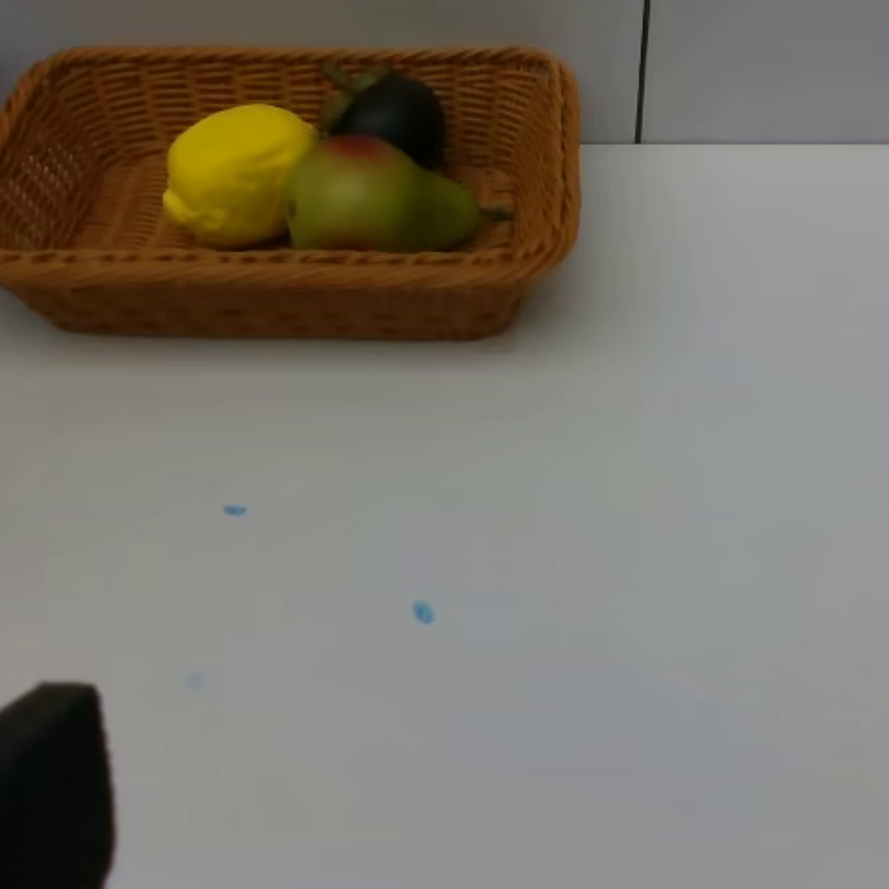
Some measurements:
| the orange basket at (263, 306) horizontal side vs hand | Left |
